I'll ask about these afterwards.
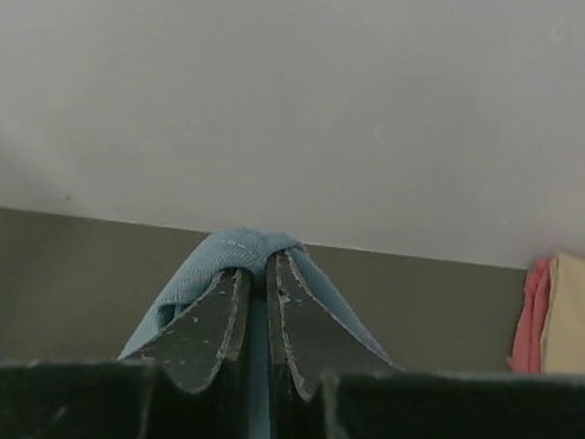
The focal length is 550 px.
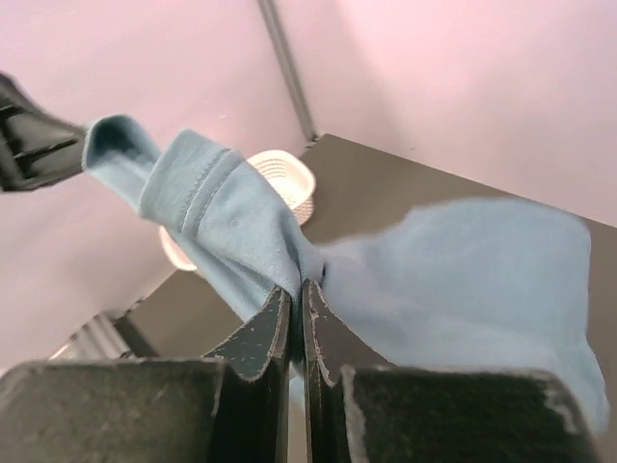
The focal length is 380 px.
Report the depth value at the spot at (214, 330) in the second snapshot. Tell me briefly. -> The depth is 76.8 cm.
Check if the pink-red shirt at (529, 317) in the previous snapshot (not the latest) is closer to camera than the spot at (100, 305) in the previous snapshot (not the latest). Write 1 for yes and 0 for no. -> 1
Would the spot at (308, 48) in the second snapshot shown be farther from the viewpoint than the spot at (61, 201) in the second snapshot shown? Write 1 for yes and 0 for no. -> 1
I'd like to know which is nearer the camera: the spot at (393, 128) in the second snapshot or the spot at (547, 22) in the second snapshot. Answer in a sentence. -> The nearer one is the spot at (547, 22) in the second snapshot.
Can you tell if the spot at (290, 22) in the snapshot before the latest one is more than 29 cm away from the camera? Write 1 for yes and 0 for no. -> 1
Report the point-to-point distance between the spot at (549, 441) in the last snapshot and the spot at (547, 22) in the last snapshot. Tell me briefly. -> My estimate is 66.8 cm.
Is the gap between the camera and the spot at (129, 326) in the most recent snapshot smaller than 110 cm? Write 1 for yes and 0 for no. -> 1
